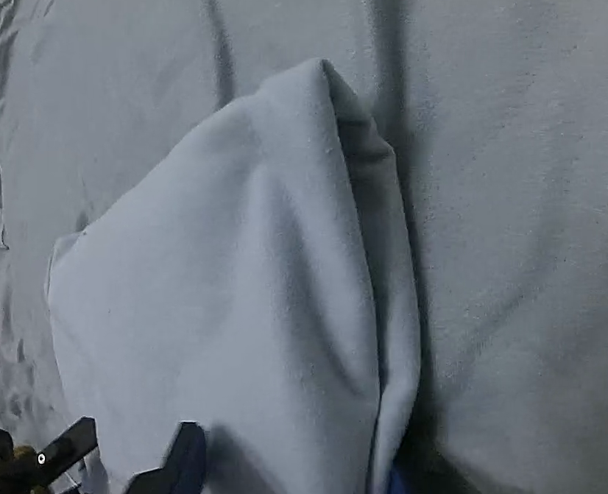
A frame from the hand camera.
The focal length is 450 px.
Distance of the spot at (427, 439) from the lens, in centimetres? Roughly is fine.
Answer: around 11 centimetres
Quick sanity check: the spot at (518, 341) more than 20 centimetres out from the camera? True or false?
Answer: false
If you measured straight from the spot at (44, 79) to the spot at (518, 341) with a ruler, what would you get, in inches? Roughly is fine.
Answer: around 17 inches
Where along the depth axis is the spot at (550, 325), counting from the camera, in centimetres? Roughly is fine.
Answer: around 8 centimetres
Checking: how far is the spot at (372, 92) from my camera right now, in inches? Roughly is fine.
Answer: around 4 inches
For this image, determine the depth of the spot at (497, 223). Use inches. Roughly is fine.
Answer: around 4 inches
